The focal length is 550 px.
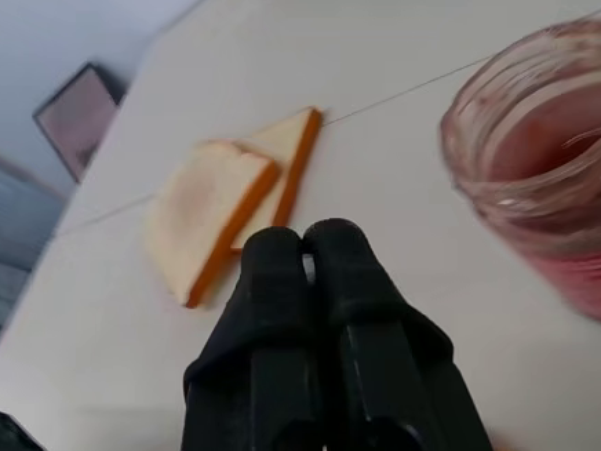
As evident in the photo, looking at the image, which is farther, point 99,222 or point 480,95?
point 99,222

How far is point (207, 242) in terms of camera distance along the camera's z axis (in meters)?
0.347

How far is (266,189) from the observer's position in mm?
344

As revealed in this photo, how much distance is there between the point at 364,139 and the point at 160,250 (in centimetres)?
16.8

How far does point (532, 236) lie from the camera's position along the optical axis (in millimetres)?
146

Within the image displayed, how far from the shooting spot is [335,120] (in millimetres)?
359

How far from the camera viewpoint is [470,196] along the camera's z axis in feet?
0.487

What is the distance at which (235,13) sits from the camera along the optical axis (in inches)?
25.07

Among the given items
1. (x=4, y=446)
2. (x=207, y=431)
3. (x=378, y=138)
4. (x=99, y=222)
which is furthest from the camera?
(x=99, y=222)

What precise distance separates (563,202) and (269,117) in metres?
0.319

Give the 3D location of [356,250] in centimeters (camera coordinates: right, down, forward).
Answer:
(0.9, 0.4, 8.7)

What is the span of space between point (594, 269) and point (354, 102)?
0.748ft

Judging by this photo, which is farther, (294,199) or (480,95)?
(294,199)

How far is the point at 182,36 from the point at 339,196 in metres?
0.538

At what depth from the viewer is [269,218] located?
1.082 ft

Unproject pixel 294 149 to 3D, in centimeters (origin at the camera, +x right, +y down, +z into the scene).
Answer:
(-0.4, -4.9, 35.1)

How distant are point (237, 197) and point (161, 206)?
106mm

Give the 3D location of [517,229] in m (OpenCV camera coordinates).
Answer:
(0.056, 0.001, 0.147)

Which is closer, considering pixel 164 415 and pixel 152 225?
pixel 164 415

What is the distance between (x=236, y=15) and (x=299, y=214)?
38.6 cm

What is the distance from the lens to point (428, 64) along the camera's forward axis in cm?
31.9

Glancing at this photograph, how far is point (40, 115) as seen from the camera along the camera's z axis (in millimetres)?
1142

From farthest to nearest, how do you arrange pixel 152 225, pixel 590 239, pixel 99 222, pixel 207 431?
1. pixel 99 222
2. pixel 152 225
3. pixel 590 239
4. pixel 207 431
